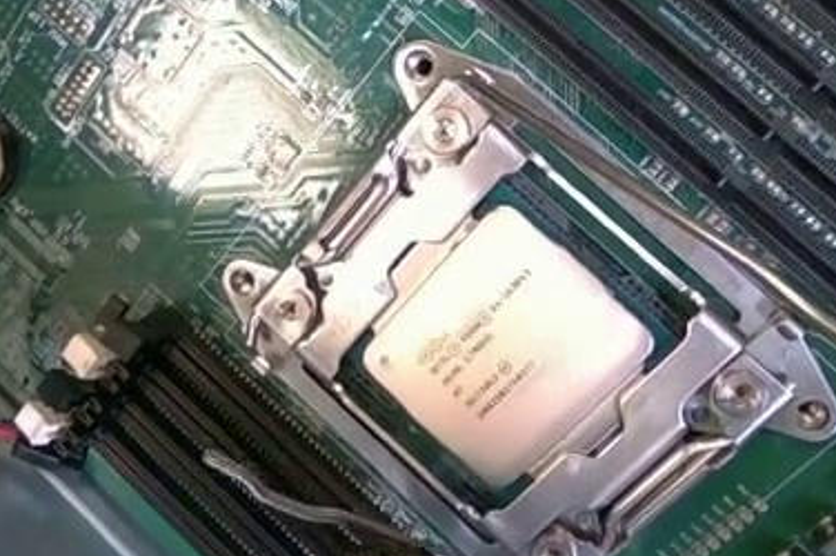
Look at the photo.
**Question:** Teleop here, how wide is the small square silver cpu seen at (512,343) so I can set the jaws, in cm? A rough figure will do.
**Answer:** 4 centimeters

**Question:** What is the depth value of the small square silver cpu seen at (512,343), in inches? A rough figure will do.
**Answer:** 6 inches

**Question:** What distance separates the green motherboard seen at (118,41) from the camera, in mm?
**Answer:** 181 millimeters

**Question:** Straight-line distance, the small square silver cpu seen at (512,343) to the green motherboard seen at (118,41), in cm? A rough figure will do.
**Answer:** 10 centimeters

